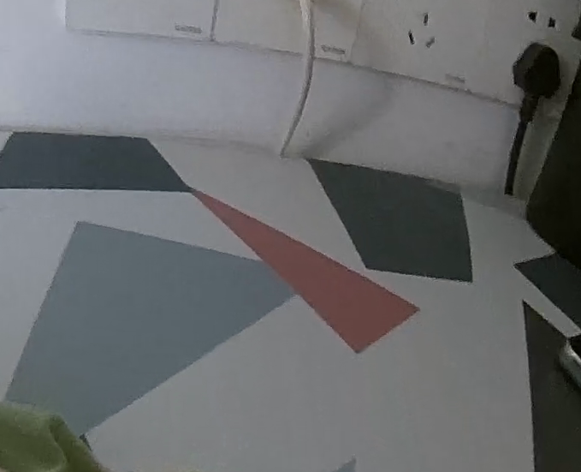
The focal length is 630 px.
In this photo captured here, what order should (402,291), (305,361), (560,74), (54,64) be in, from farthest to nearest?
(560,74) → (54,64) → (402,291) → (305,361)

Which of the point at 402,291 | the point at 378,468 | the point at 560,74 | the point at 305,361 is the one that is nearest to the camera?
the point at 378,468

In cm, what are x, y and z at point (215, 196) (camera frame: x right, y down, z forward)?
(-4.0, -2.1, 34.5)

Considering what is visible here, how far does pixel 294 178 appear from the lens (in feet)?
1.267

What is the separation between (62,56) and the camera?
360mm

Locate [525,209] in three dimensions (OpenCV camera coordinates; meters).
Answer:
(0.175, -0.025, 0.451)

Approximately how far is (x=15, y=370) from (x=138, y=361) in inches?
1.77

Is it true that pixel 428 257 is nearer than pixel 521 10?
Yes

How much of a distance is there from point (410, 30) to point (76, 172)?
8.97 inches

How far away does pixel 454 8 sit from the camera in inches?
15.54

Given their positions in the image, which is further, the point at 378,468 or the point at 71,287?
the point at 71,287

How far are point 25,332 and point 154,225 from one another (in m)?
0.099

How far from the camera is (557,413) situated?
0.868 ft

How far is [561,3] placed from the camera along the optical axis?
1.326 ft

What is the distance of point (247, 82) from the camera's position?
0.395 metres

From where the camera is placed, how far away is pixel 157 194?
0.333 m

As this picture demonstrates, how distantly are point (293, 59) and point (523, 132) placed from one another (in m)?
0.174

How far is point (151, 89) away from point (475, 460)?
0.281 meters

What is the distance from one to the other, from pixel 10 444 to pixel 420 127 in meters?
0.358

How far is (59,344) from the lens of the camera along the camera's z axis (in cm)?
22.3

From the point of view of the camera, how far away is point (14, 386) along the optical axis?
0.651 feet

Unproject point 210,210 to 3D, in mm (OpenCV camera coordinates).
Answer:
(-41, -13, 330)

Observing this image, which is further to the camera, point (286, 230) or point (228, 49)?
point (228, 49)
